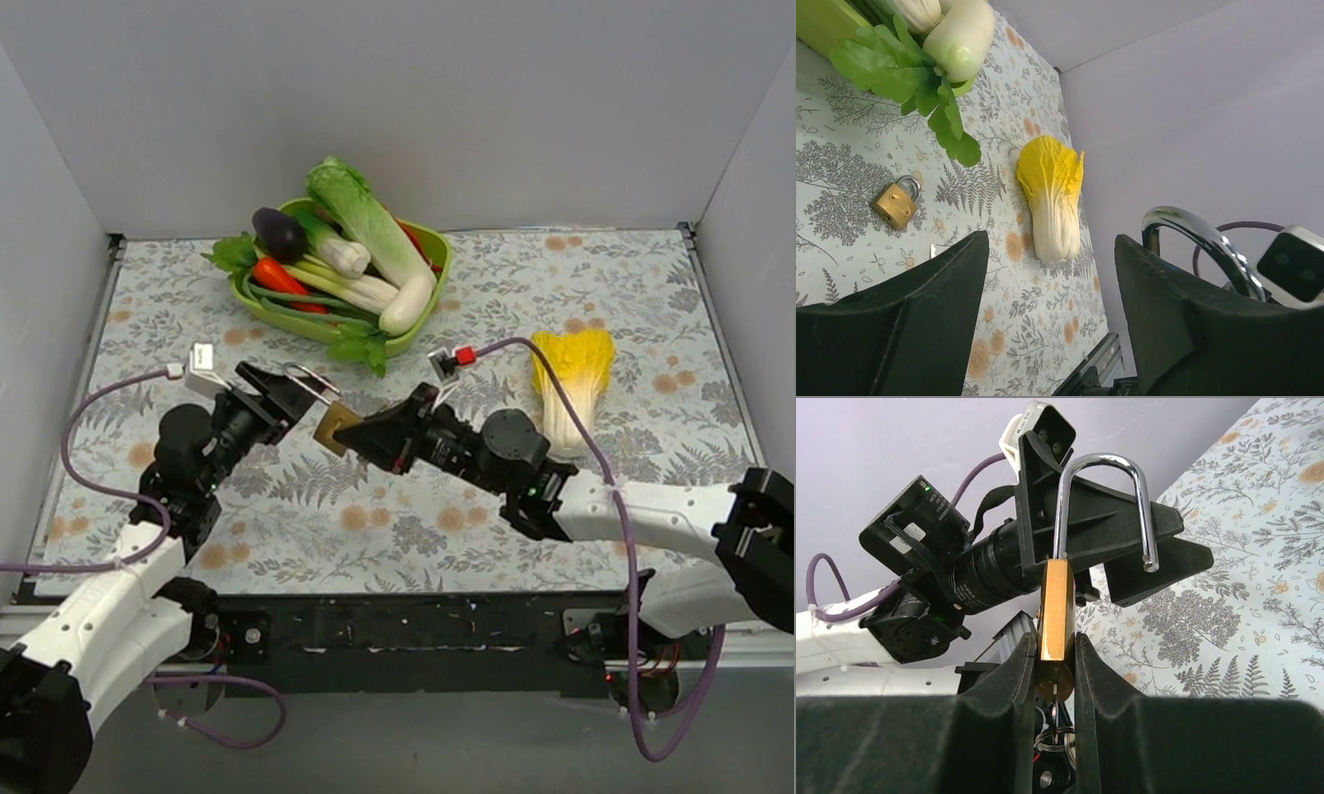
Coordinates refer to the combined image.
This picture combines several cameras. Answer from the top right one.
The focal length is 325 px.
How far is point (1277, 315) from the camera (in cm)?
4.2
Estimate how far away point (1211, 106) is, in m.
0.772
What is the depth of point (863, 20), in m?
0.233
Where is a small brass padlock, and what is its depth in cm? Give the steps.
Position in the image: (896, 204)
Edges: (886, 187), (914, 213)
Size in the image = √((914 − 886)² + (213 − 187)²) = 38 px
True size ≈ 3.7 cm
Depth = focal length × true size / size in the image = 325 × 3.7 / 38 = 31.6 cm
